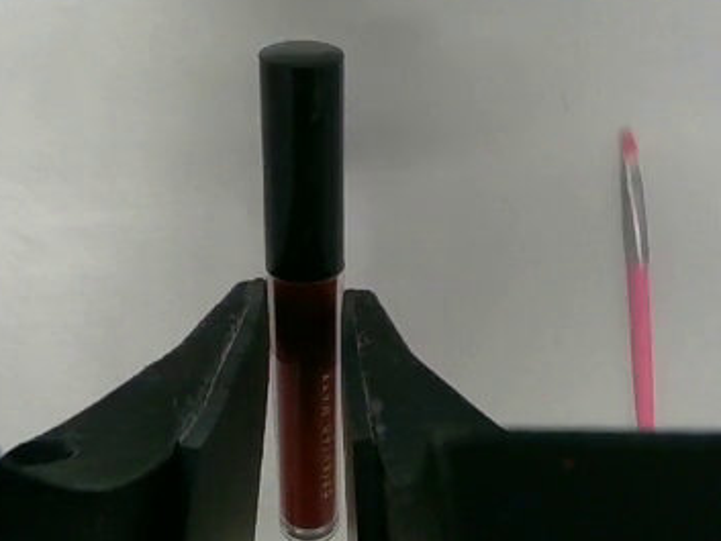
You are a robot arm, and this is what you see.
Comparing pixel (713,382) and the dark red lip gloss tube @ (301,323), the smaller distance from the camera belongs to the dark red lip gloss tube @ (301,323).
Pixel (648,329) appears at a camera distance of 25 cm.
The camera sees pixel (364,186) at a depth of 22 cm.
Comparing pixel (295,401) with pixel (270,76), the object at greater depth is pixel (295,401).
From the viewpoint of this photo, pixel (13,362) is 23 cm away.
The distance from the camera to pixel (599,246) is 24 cm.
The actual distance between pixel (713,382) and the dark red lip gloss tube @ (301,323) is close to 17 cm.
